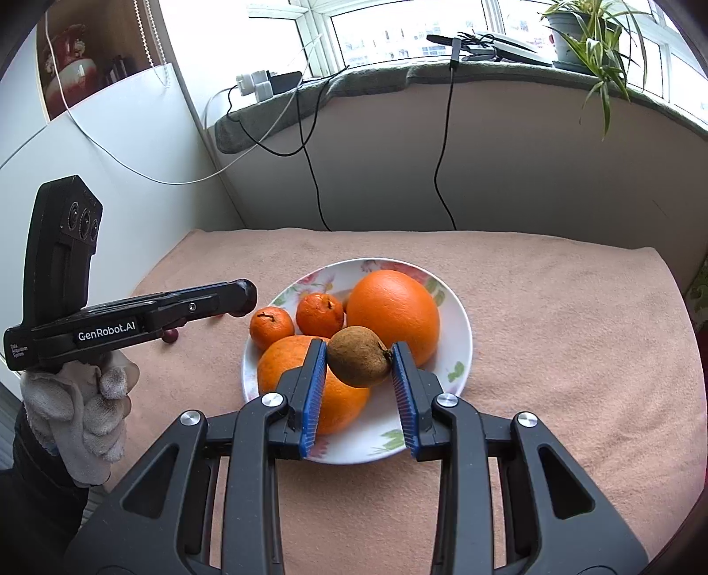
Question: what's the camera-frame offset from the floral plate seen at 375,436 to the brown kiwi-like fruit seen at 357,358 (left/right, up/down, forward/back)? (in centimeters) Use signs: + is left and down and forward.
Answer: (+1, -7, -4)

Question: Looking at the gripper camera image, is the brown kiwi-like fruit seen at 357,358 narrower than 4 centimetres? Answer yes or no.
Answer: Yes.

